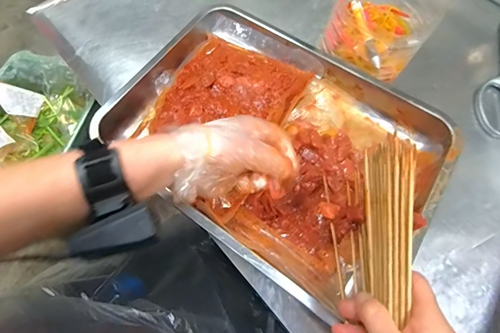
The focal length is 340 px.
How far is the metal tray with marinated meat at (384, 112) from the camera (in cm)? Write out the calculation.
Edges: (185, 26), (431, 217)
Actual size ≈ 40.2 cm
Size in the image = √((431 − 185)² + (217 − 26)²) = 311 px
Depth = focal length × actual size / size in the image = 340 × 40.2 / 311 = 43.9 cm
